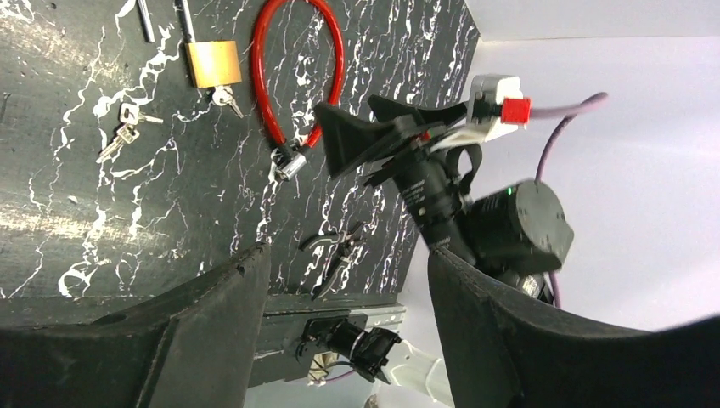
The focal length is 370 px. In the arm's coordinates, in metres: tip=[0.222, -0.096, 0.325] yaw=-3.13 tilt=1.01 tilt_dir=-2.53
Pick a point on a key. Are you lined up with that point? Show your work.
Key: pixel (133, 116)
Spot straight below the gripper: (72, 148)
Error right in the image: about 0.055 m
Error up in the image: about 0.022 m
Image right, in the arm's axes = (cos(yaw), sin(yaw)) = (cos(-3.13), sin(-3.13)) = (-1.000, -0.012)
Image up, in the arm's axes = (-sin(yaw), cos(yaw)) = (0.012, -1.000)
Move = error right * image right + error up * image up = 0.055 * (-1.000, -0.012) + 0.022 * (0.012, -1.000) = (-0.055, -0.023) m
New position = tip + move = (0.222, -0.096) + (-0.055, -0.023) = (0.167, -0.119) m
Distance to move = sqrt((-0.055)^2 + (-0.023)^2) = 0.060 m
Lined up (within 0.02 m)? 0.060 >= 0.02, so no
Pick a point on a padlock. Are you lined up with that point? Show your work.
Padlock: pixel (210, 54)
Spot straight below the gripper: (72, 148)
Error right in the image: about 0.139 m
Error up in the image: about 0.079 m
Image right, in the arm's axes = (cos(yaw), sin(yaw)) = (cos(-3.13), sin(-3.13)) = (-1.000, -0.012)
Image up, in the arm's axes = (-sin(yaw), cos(yaw)) = (0.012, -1.000)
Move = error right * image right + error up * image up = 0.139 * (-1.000, -0.012) + 0.079 * (0.012, -1.000) = (-0.138, -0.081) m
New position = tip + move = (0.222, -0.096) + (-0.138, -0.081) = (0.084, -0.177) m
Distance to move = sqrt((-0.138)^2 + (-0.081)^2) = 0.160 m
Lined up (within 0.02 m)? 0.160 >= 0.02, so no
